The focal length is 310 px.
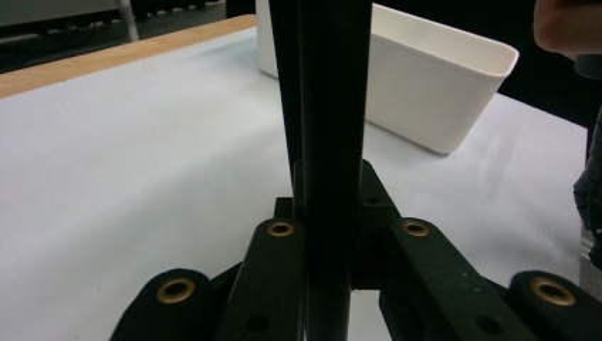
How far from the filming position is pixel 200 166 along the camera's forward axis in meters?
0.266

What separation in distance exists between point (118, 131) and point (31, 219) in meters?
0.106

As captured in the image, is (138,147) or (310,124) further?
(138,147)

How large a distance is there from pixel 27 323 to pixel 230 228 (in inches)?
4.72

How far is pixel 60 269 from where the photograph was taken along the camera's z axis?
0.616 feet

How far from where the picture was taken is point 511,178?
0.315 meters

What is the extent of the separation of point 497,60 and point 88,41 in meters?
2.114

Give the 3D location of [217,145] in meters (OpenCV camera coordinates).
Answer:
(-0.077, -0.023, 0.289)

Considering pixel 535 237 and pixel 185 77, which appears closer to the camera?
pixel 535 237

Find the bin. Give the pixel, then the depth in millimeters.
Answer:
(426,107), 296 millimeters

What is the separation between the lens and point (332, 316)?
0.085 meters

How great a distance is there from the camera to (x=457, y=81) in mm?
265

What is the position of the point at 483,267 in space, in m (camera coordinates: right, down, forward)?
(0.139, 0.074, 0.232)

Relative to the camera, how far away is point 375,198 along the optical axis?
0.093 meters

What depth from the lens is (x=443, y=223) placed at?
0.843 ft

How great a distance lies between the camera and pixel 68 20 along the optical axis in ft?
4.653

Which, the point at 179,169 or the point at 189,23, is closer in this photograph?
the point at 179,169
